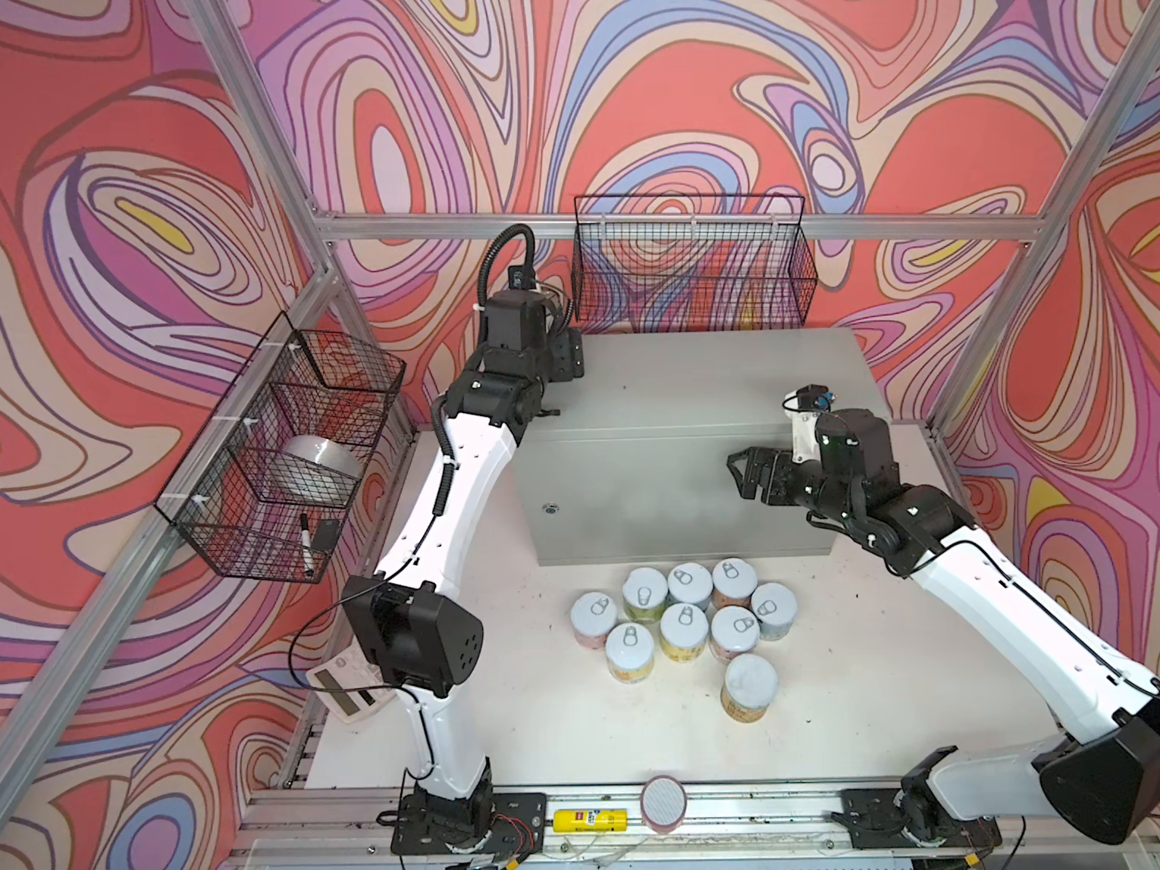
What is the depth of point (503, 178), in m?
0.884
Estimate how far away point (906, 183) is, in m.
0.879
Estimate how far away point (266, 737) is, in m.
0.800
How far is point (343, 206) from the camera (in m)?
0.902
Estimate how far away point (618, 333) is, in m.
1.104
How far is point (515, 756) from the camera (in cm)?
85.1
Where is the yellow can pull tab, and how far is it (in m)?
(629, 649), 0.854 m
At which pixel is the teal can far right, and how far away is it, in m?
(775, 605), 0.900 m
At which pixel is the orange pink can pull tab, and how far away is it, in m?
(731, 577), 0.930 m
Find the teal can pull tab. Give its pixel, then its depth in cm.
(689, 581), 92.5 cm
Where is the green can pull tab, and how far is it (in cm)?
(644, 590), 91.2 cm
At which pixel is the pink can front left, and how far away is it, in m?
(591, 614), 0.891 m
